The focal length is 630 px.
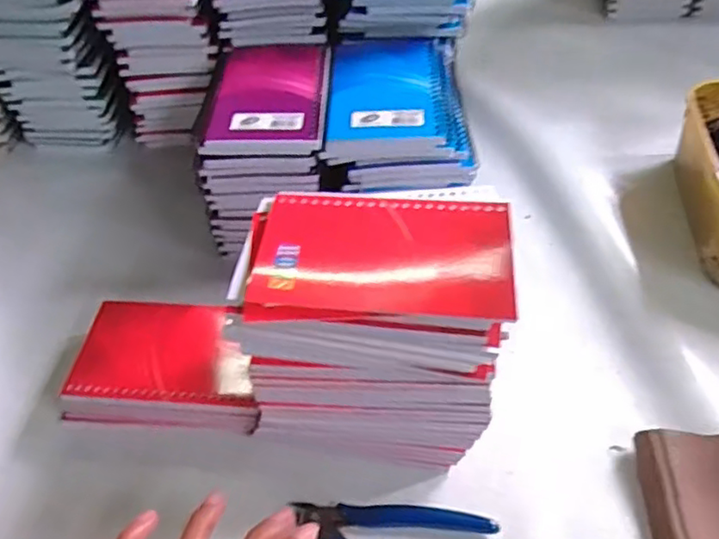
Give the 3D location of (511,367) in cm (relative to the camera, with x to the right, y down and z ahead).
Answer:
(10.6, 6.9, 45.0)

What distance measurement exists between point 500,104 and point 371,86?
9.04 inches

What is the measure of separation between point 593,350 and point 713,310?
9.6 cm

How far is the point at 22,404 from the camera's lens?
431 mm

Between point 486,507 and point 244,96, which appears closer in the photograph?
point 486,507

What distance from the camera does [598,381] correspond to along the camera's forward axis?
438 millimetres

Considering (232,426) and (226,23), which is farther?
(226,23)

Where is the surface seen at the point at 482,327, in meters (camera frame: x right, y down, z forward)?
(0.059, 0.028, 0.305)

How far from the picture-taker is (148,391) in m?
0.401

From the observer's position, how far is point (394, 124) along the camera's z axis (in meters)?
0.447

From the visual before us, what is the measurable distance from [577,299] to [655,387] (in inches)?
3.31

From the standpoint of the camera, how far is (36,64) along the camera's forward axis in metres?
0.571

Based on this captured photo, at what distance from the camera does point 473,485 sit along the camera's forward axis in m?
0.390

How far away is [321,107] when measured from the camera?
0.462 meters

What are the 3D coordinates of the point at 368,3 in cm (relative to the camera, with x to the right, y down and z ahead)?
(0.7, -21.3, 50.8)

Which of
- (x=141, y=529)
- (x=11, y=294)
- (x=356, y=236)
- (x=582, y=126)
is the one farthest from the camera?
(x=582, y=126)

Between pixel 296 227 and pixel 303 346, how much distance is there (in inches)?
2.51

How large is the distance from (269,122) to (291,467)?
238mm

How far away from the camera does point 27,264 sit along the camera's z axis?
53.5cm

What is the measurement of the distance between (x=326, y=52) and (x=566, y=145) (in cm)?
24.9

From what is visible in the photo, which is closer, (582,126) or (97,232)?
(97,232)

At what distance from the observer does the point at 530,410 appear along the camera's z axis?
0.426 m

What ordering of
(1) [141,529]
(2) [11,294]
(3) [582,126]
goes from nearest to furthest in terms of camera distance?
1. (1) [141,529]
2. (2) [11,294]
3. (3) [582,126]
